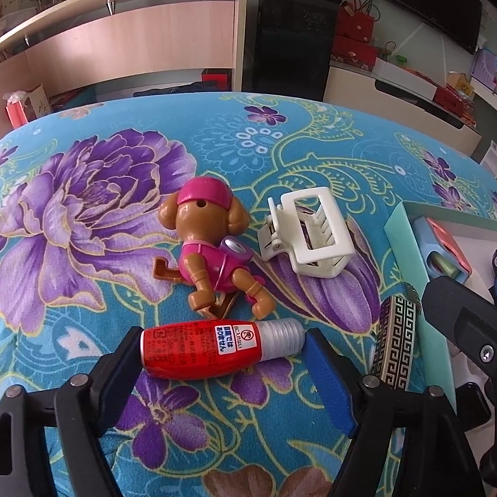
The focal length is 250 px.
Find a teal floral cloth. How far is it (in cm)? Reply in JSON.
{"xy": [32, 281], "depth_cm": 13.3}
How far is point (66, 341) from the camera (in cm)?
11.5
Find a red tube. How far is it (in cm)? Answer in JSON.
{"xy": [201, 349], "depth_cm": 10.1}
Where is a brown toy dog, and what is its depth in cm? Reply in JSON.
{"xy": [205, 214], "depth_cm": 12.2}
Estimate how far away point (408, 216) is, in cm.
14.9
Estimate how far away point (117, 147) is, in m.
0.208
